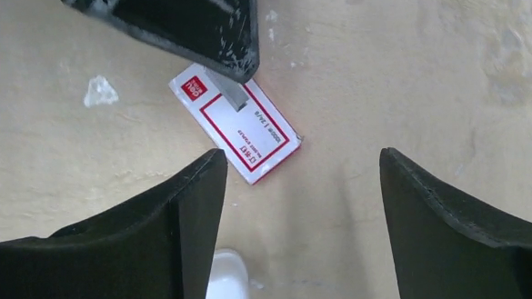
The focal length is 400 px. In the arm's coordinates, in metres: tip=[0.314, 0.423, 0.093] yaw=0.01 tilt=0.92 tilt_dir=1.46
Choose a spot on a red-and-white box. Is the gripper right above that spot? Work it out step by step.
Red-and-white box: at (257, 139)
Going straight down, the gripper lands at: (284, 144)
Offset right in the image ≈ -0.014 m
Offset up in the image ≈ 0.002 m
Image right, in the arm's axes = (cos(yaw), sin(yaw)) = (cos(0.01), sin(0.01)) = (1.000, 0.010)
Image up, in the arm's axes = (-sin(yaw), cos(yaw)) = (-0.010, 1.000)
Move = offset right · image right + offset up · image up = -0.014 · (1.000, 0.010) + 0.002 · (-0.010, 1.000) = (-0.014, 0.002) m
New position = tip + move = (0.314, 0.423) + (-0.014, 0.002) = (0.300, 0.425) m
Length of the move = √((-0.014)² + 0.002²) = 0.014 m
Lined up (within 0.02 m)? 0.014 < 0.02, so yes
